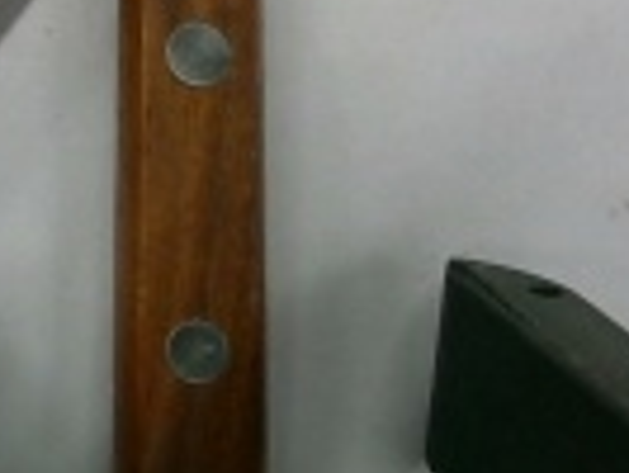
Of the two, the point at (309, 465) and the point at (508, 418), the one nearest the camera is the point at (508, 418).
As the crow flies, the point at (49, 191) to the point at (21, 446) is 2.6 cm.
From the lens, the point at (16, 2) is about 10.1 cm away.
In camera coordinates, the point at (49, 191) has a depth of 10.2 cm.
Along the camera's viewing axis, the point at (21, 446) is 10.1 cm out.
